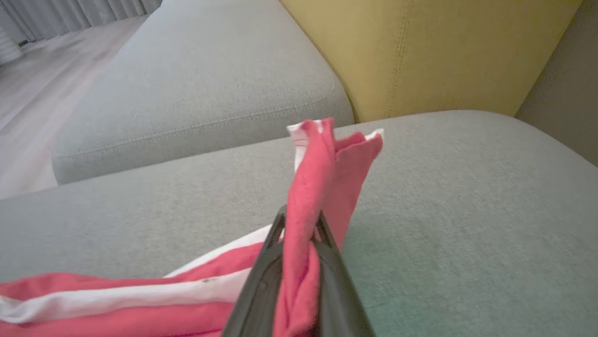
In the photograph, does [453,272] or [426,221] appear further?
[426,221]

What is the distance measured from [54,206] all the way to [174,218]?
0.151 meters

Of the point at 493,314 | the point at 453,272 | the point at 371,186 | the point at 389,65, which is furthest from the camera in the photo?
the point at 389,65

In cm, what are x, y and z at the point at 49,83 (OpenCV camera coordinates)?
(-169.6, -58.4, 164.1)

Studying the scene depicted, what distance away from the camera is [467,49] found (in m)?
0.351

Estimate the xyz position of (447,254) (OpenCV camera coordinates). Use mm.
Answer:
(106, 62, 171)

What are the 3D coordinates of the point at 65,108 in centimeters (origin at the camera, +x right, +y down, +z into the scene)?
(-126.2, -32.4, 131.2)

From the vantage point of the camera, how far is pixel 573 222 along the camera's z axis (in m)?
0.184

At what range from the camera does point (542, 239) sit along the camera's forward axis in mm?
174

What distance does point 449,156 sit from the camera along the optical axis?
0.254 meters

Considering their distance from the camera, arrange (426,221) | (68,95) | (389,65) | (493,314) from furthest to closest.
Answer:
(68,95) > (389,65) > (426,221) > (493,314)

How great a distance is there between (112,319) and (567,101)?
24.88 inches

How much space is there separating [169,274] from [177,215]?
5.9 cm

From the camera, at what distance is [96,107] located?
0.444 metres

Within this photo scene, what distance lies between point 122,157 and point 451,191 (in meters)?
0.463

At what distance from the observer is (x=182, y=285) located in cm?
13.3

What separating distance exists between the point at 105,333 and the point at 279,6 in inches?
38.74

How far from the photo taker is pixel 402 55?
36.3 cm

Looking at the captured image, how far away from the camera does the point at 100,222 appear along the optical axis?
0.221 m

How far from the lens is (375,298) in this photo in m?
0.152

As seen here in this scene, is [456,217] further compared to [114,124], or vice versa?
[114,124]

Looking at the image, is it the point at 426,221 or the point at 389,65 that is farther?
the point at 389,65

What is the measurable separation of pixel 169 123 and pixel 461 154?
1.355ft
